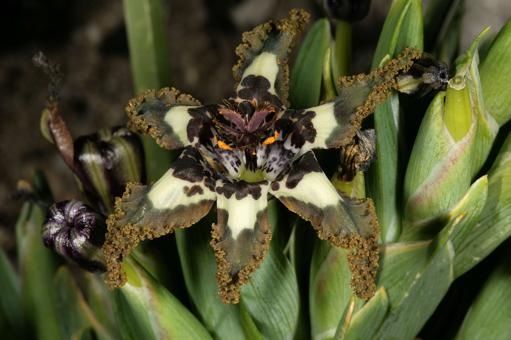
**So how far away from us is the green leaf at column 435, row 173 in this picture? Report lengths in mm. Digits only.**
83

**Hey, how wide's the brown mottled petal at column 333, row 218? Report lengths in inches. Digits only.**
0.3

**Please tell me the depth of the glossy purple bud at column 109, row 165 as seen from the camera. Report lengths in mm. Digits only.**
97

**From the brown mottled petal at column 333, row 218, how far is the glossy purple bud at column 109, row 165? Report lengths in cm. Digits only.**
3.9

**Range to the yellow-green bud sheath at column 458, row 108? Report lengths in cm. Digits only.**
7.9

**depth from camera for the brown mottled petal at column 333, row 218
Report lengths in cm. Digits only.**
7.9

